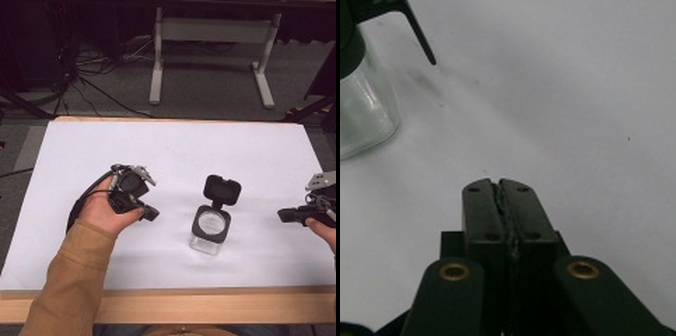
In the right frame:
I want to know how far the point at (580, 47) is from the camera.
[1] 10.1 in
[2] 19.9 in
[3] 39.4 in
[4] 5.1 in
Answer:
[1]
Tell me how far into the scene the point at (479, 136) sits, measured from the camera.
[1] 5.7 in
[2] 2.3 in
[3] 3.7 in
[4] 9.0 in
Answer:
[4]
What's the camera depth reading for the point at (639, 264)?
[1] 1.9 in
[2] 3.9 in
[3] 0.9 in
[4] 7.9 in
Answer:
[4]
Can you tell if the point at (546, 268) is closer to the camera than the point at (668, 103)?
[1] Yes
[2] No
Answer:
[1]
Would you say the point at (519, 64) is behind the point at (639, 186), depth-wise, from the camera's view?
[1] Yes
[2] No
Answer:
[1]
